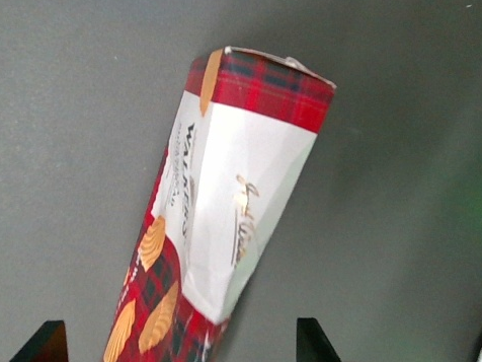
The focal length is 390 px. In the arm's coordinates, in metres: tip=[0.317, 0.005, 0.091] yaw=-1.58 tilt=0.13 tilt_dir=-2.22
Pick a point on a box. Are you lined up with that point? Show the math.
Box: pixel (175, 351)
Where the gripper would land: (178, 322)
Offset right in the image ≈ -0.001 m
Offset up in the image ≈ 0.001 m
Image right, in the arm's axes = (cos(yaw), sin(yaw)) = (cos(-1.58), sin(-1.58)) = (-0.009, -1.000)
Image up, in the arm's axes = (-sin(yaw), cos(yaw)) = (1.000, -0.009)
Move = offset right × image right + offset up × image up = -0.001 × (-0.009, -1.000) + 0.001 × (1.000, -0.009) = (0.001, 0.001) m
New position = tip + move = (0.317, 0.005) + (0.001, 0.001) = (0.318, 0.006) m
Length of the move = √(0.001² + 0.001²) = 0.001 m
Lined up (within 0.02 m)? 0.001 < 0.02, so yes
